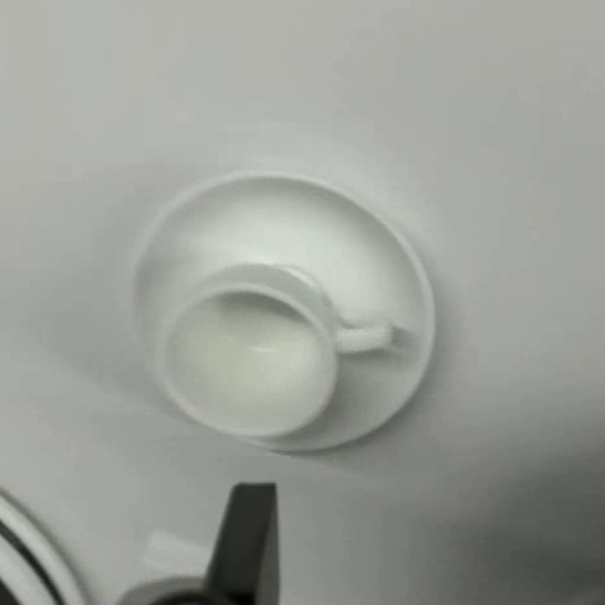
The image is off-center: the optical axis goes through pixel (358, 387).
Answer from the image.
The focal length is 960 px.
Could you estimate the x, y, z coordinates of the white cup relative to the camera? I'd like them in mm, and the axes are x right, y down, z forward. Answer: (-43, -9, 373)
